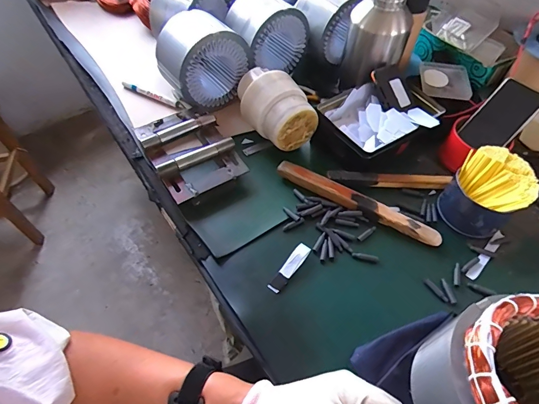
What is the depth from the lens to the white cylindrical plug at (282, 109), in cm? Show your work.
Edge pixels: (244, 75), (309, 140)
Real span across the line of sight ≈ 16.6 cm
Apparent span = √((309 − 244)² + (140 − 75)²) = 92 px
Focal length ≈ 350 px
Depth = focal length × real span ÷ apparent span = 350 × 16.6 ÷ 92 = 63.2 cm
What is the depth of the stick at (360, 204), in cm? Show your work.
Edge pixels: (278, 166), (441, 241)
Real span across the line of sight ≈ 29.1 cm
Apparent span = √((441 − 278)² + (241 − 166)²) = 179 px
Depth = focal length × real span ÷ apparent span = 350 × 29.1 ÷ 179 = 56.9 cm
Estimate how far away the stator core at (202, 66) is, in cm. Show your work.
Edge pixels: (156, 38), (235, 94)
Real span across the line of sight ≈ 19.0 cm
Apparent span = √((235 − 156)² + (94 − 38)²) = 97 px
Depth = focal length × real span ÷ apparent span = 350 × 19.0 ÷ 97 = 68.6 cm
